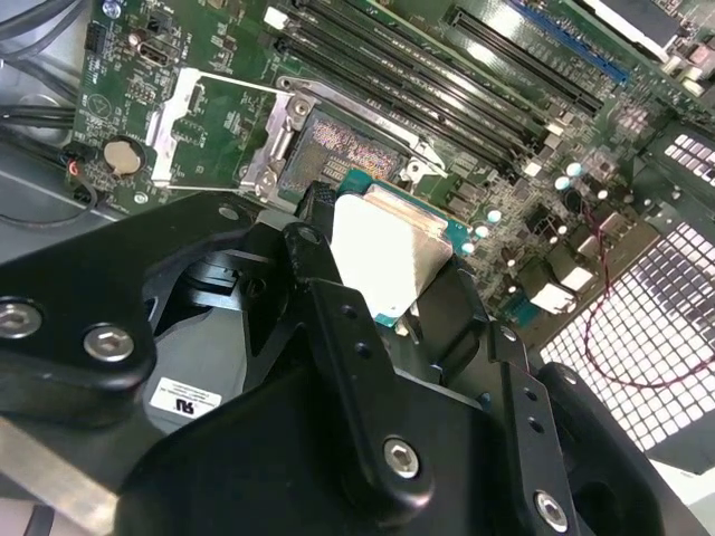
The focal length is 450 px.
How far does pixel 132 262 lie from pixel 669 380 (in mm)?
227

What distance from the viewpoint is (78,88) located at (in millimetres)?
247

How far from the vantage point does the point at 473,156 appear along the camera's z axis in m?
0.249

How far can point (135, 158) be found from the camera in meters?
0.248

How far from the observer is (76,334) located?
5.9 cm

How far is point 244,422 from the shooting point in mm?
64

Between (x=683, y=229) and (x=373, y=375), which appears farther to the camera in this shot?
(x=683, y=229)

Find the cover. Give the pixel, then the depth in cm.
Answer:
(213, 123), 24.2 cm

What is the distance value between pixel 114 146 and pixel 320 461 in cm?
24.1

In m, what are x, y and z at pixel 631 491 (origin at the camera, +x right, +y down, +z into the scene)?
(0.055, 0.045, 0.087)

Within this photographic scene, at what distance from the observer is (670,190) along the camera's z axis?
0.782 ft

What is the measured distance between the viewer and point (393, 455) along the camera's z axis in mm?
62

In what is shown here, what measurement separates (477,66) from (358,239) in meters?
0.134

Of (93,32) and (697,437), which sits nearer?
(697,437)

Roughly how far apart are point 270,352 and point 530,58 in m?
0.194

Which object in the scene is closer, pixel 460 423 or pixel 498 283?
pixel 460 423

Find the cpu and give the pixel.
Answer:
(392, 251)

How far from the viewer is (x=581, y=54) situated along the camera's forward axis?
0.699 ft

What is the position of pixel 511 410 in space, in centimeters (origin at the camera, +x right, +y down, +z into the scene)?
(3.0, 2.8, 8.6)
